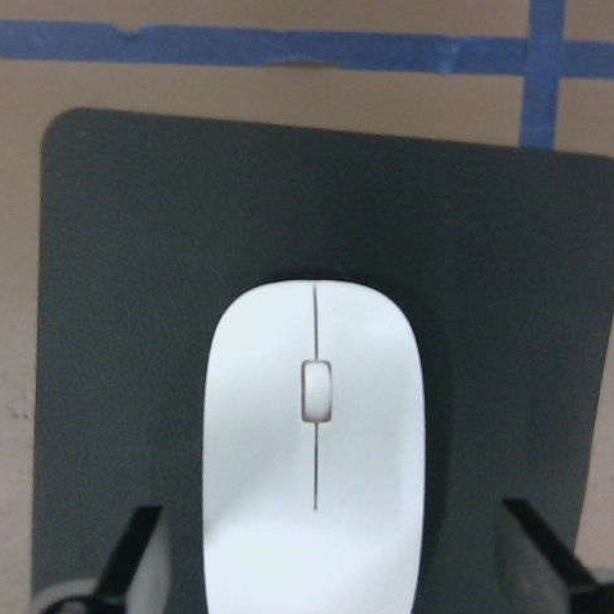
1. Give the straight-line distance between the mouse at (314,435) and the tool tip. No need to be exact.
About 1 inch
